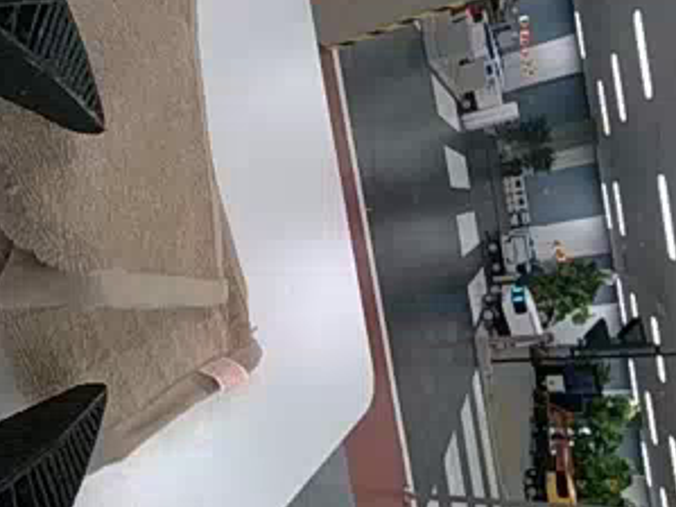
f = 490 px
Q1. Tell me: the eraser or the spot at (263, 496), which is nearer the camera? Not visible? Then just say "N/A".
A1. N/A

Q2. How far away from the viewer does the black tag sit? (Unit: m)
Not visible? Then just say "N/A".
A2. N/A

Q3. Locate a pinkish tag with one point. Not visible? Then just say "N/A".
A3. (224, 374)

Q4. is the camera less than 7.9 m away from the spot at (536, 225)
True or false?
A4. false

